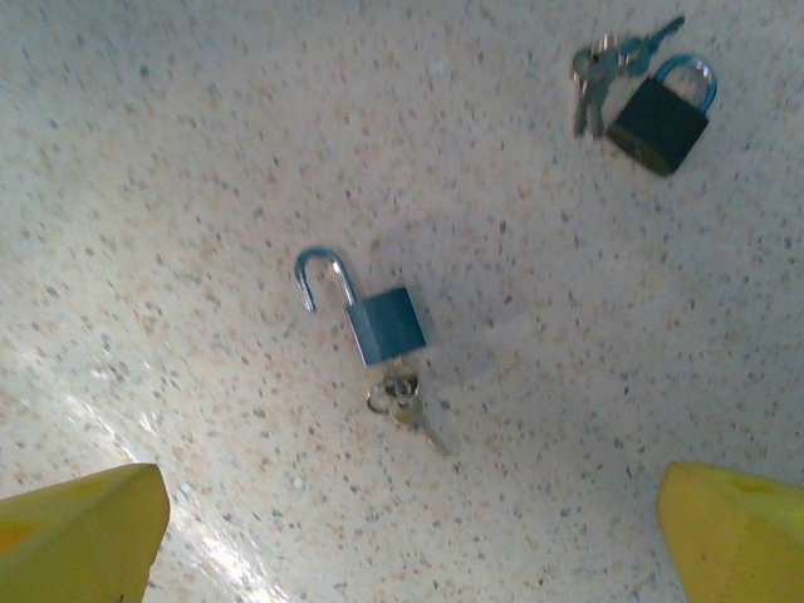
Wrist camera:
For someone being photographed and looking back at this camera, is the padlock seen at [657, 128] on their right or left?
Left.
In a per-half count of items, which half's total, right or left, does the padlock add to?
Right.
